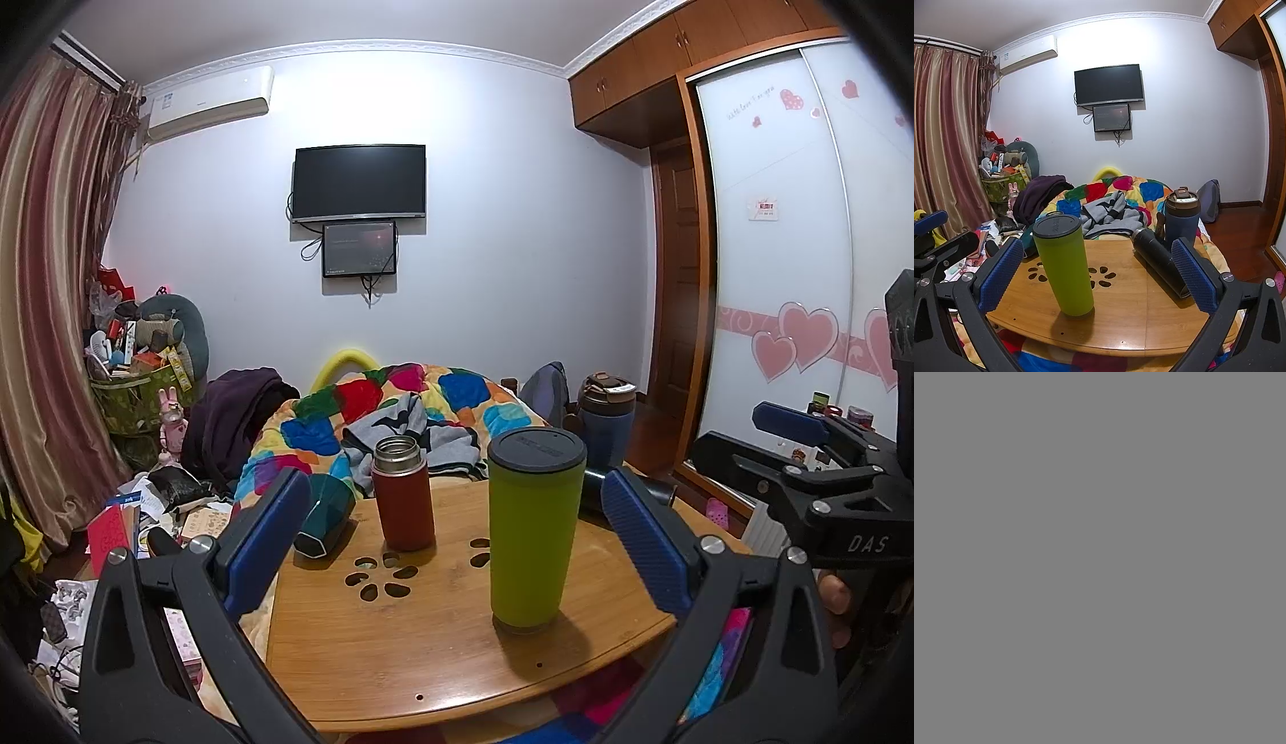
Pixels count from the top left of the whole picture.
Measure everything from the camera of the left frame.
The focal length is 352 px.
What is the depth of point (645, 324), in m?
2.49
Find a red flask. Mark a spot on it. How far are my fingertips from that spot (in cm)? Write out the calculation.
Where the fingertips would meet: pixel (457, 462), depth ≈ 13.1 cm
Red flask: pixel (401, 494), depth ≈ 34.0 cm
Forward = object depth − fingertip depth = 34.0 − 13.1 = 20.9 cm
Right of the fingertips ≈ -5.6 cm
Down from the fingertips ≈ 9.3 cm
Straight-line distance = √(forward² + right² + down²) = √(20.9² + (-5.6)² + 9.3²) = 23.6 cm
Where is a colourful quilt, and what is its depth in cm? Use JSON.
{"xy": [361, 400], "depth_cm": 98.6}
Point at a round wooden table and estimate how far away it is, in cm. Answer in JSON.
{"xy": [435, 652], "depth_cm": 22.8}
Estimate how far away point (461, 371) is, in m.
1.22
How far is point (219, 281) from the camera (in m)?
1.63
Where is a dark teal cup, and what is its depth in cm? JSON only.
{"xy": [325, 517], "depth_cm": 34.9}
